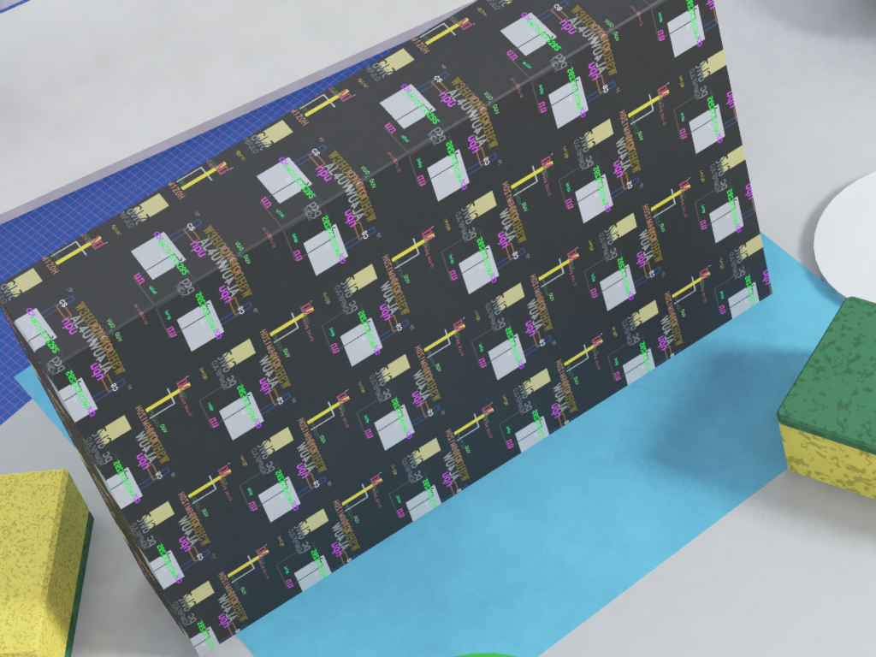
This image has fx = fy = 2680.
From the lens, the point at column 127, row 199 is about 265.7 cm away.
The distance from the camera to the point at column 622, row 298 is 112.1 cm.
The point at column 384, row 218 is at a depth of 101.8 cm.
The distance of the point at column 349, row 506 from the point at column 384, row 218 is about 14.7 cm.
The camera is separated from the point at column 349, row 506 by 110.9 cm.
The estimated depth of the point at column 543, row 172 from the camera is 104.9 cm.
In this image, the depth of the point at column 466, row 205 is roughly 103.8 cm.
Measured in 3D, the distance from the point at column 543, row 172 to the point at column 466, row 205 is 3.5 cm.
